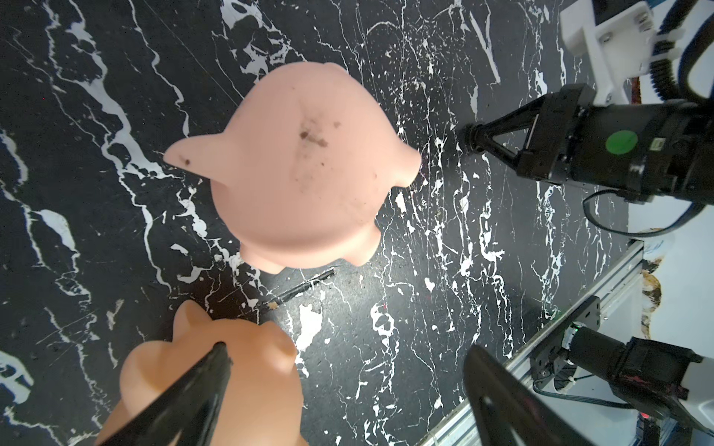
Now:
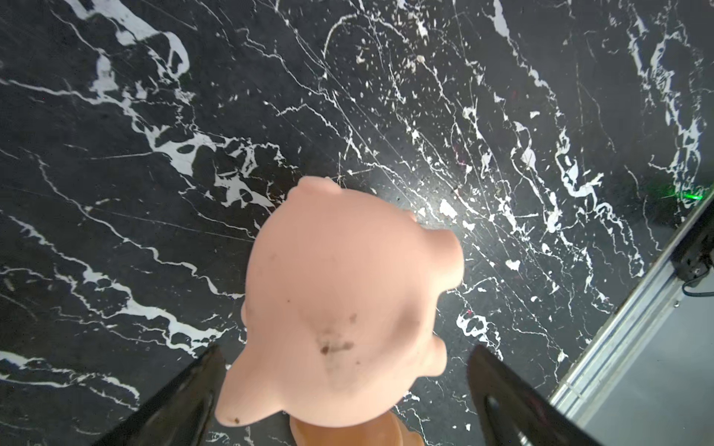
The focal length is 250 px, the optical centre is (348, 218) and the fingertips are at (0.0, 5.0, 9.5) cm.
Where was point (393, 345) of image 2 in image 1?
[353, 172]
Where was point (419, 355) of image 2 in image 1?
[362, 211]
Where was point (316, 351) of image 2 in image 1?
[297, 132]
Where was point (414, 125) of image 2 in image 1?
[403, 124]
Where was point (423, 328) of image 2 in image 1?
[377, 185]
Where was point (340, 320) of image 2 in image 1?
[327, 119]
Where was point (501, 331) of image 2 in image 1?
[401, 343]
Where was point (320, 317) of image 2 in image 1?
[313, 108]
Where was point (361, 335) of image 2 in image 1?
[336, 142]
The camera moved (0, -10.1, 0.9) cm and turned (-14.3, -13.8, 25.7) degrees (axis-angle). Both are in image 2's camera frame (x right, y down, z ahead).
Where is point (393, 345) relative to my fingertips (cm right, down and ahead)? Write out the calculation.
Same point in image 1: (353, 172)
Lens distortion: small
With the camera's turn undone = (353, 172) rotated by (14.3, 13.8, -25.7) degrees = (378, 91)
Parallax in y = 91 - 345 = -254 px
Pixels from centre = 91 - 218 = -127 px
Depth = (focal length · move down - pixels from centre · move ahead) / parallax = (250 · (-10.1) - (-127) · 0.9) / (-254) = (-2525 - (-114.3)) / (-254) = -2410.7 / (-254) = 9.5 cm
Right of the camera ≈ 1.7 cm
Down from the camera ≈ 4.5 cm
Offset = (right, down, depth) - fingertips = (1.7, 4.5, 9.5) - (0.0, 5.0, 9.5) = (1.7, -0.5, 0.0) cm
If I closed now, would that point be between the fingertips? yes
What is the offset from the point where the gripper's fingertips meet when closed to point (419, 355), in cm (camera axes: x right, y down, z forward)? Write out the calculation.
Same point in image 1: (362, 211)
Lens distortion: small
With the camera's turn undone = (362, 211) rotated by (14.3, 13.8, -25.7) degrees = (405, 127)
Parallax in y = 127 - 355 = -228 px
Pixels from centre = 127 - 218 = -91 px
Depth = (focal length · move down - pixels from centre · move ahead) / parallax = (250 · (-10.1) - (-91) · 0.9) / (-228) = (-2525 - (-81.9)) / (-228) = -2443.1 / (-228) = 10.7 cm
Right of the camera ≈ 3.0 cm
Down from the camera ≈ 5.5 cm
Offset = (right, down, depth) - fingertips = (3.0, 5.5, 10.7) - (0.0, 5.0, 9.5) = (3.0, 0.5, 1.2) cm
If I closed now, would that point be between the fingertips? maybe
